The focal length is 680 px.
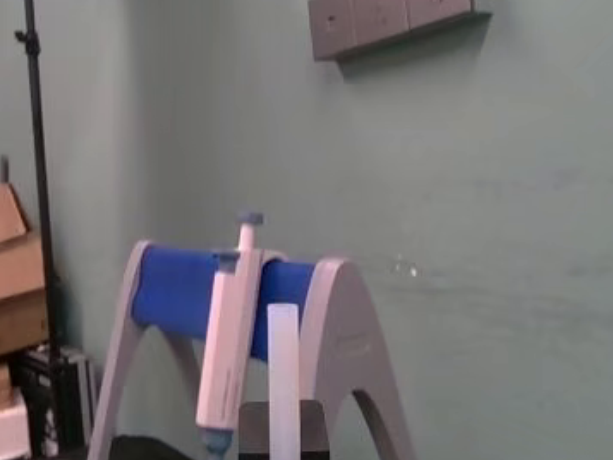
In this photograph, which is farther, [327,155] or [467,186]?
[327,155]

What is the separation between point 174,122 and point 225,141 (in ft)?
0.604

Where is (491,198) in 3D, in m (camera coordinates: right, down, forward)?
(0.204, -0.037, 0.772)

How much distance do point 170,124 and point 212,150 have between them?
15.7 cm

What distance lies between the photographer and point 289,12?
0.995 m

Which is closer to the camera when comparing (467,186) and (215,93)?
(467,186)

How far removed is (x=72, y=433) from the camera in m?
1.660

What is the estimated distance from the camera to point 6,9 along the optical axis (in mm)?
2142

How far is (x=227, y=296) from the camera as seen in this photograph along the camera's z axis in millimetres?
456

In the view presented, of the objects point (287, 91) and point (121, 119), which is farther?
point (121, 119)

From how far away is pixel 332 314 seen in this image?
0.415m

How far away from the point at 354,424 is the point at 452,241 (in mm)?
321

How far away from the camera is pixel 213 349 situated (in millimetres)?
455

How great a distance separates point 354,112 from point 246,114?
0.252 metres

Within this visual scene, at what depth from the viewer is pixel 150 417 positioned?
5.211 feet

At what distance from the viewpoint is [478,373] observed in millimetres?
816

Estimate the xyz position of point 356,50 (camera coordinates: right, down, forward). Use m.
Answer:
(0.063, -0.232, 0.868)
